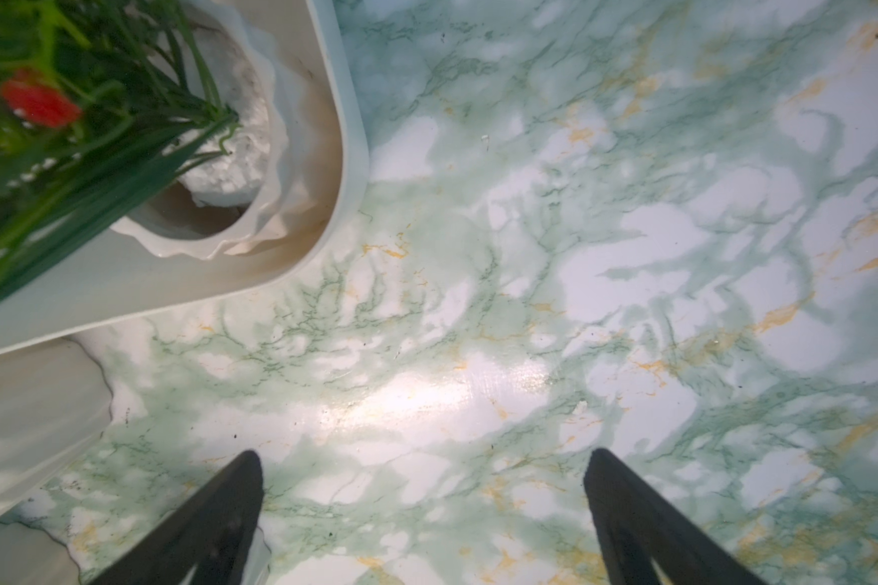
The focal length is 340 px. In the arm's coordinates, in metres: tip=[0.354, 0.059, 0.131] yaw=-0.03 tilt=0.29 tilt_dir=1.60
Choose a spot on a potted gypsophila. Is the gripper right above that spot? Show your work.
Potted gypsophila: pixel (73, 107)
Spot straight below the gripper: (420, 328)
Offset right in the picture ≈ -0.067 m
Offset up in the picture ≈ 0.085 m
Picture right, in the arm's axes = (cos(yaw), sin(yaw)) = (cos(-0.03), sin(-0.03)) = (1.000, -0.030)
Picture up, in the arm's axes = (-sin(yaw), cos(yaw)) = (0.030, 1.000)
Move = offset right · picture right + offset up · picture up = -0.067 · (1.000, -0.030) + 0.085 · (0.030, 1.000) = (-0.064, 0.087) m
Target = tip + move = (0.354, 0.059) + (-0.064, 0.087) = (0.290, 0.146) m
Length of the move = √((-0.064)² + 0.087²) = 0.108 m
Lined up (within 0.02 m)? 0.108 ≥ 0.02, so no
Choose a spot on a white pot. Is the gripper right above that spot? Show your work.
White pot: pixel (27, 402)
Spot straight below the gripper: (420, 328)
Offset right in the picture ≈ -0.219 m
Offset up in the picture ≈ -0.031 m
Picture right, in the arm's axes = (cos(yaw), sin(yaw)) = (cos(-0.03), sin(-0.03)) = (1.000, -0.030)
Picture up, in the arm's axes = (-sin(yaw), cos(yaw)) = (0.030, 1.000)
Move = offset right · picture right + offset up · picture up = -0.219 · (1.000, -0.030) + (-0.031) · (0.030, 1.000) = (-0.220, -0.024) m
Target = tip + move = (0.354, 0.059) + (-0.220, -0.024) = (0.134, 0.035) m
Length of the move = √((-0.220)² + (-0.024)²) = 0.221 m
Lined up (within 0.02 m)? 0.221 ≥ 0.02, so no
